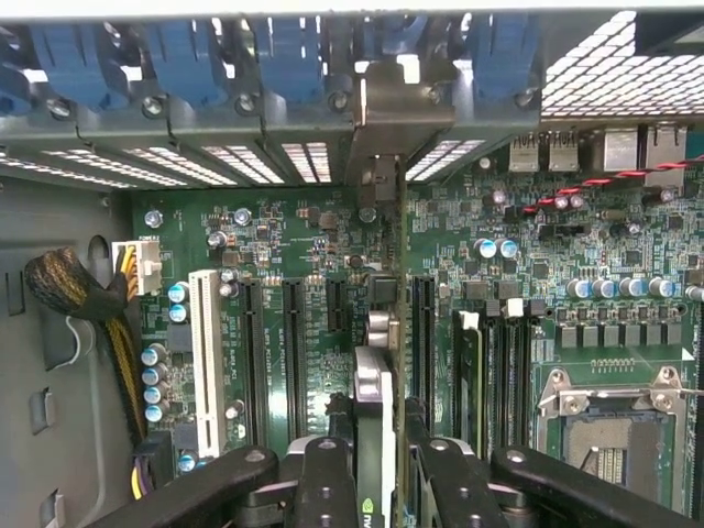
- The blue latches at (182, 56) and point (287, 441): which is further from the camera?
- Point (287, 441)
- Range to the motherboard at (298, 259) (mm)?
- 208 mm
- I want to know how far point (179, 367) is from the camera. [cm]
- 21.0 cm
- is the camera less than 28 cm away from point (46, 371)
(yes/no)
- Yes
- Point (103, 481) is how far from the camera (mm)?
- 188 mm
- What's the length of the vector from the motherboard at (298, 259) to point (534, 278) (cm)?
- 11.5 cm
